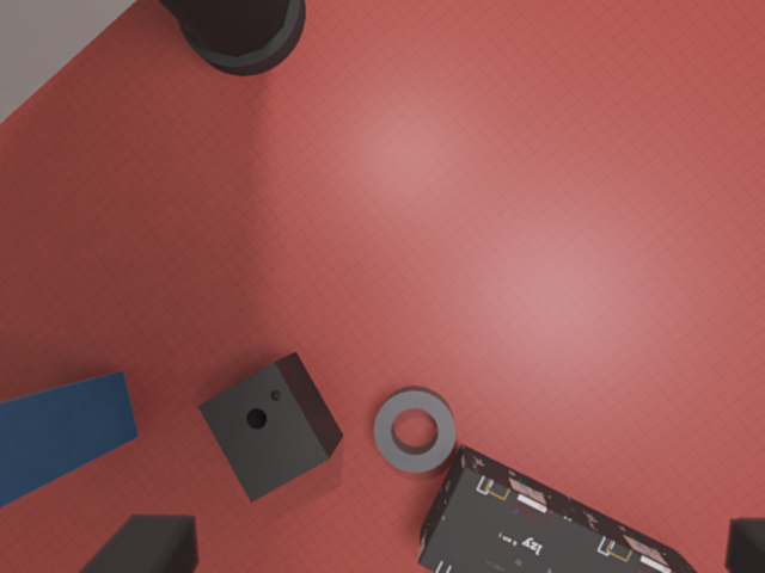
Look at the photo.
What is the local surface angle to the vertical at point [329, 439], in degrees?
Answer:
0°.
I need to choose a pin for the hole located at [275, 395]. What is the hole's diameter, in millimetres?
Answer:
7 mm.
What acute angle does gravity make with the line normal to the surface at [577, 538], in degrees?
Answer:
0°.
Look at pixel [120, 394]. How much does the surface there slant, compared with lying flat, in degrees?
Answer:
90°.
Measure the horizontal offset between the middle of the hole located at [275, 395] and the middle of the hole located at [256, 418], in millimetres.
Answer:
20 mm.
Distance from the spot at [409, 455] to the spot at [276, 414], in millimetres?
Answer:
94 mm.
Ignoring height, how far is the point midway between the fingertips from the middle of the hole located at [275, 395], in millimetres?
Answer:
108 mm.
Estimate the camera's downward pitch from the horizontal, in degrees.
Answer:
84°.
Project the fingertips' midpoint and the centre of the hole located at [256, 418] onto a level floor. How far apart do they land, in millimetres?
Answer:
124 mm.
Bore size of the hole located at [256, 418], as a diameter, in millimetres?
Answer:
13 mm.
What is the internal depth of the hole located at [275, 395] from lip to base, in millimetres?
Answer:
6 mm.
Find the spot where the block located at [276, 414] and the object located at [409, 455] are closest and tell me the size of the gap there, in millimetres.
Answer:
25 mm.
